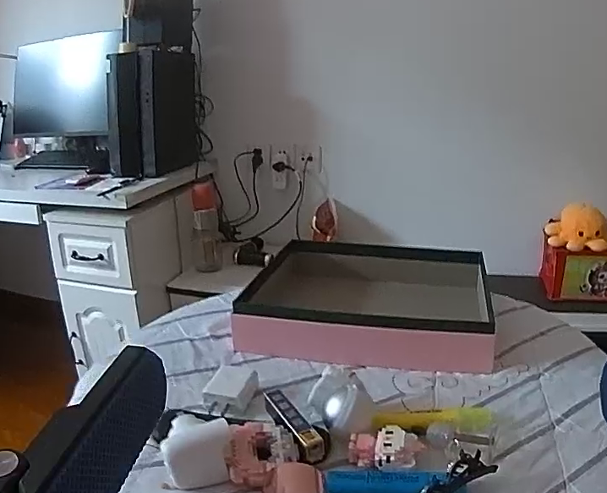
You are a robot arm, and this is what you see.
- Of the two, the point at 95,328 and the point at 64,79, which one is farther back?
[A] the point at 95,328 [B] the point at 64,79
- B
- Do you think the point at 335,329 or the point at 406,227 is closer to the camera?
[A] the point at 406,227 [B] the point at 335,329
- B
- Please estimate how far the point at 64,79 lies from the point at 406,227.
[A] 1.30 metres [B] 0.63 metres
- A
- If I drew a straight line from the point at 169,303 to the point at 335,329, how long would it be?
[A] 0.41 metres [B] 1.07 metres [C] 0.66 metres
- B
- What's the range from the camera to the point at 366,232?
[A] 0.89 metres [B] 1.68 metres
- B
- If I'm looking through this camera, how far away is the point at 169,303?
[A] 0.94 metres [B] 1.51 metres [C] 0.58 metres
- B
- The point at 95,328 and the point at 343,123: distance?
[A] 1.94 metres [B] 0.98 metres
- B
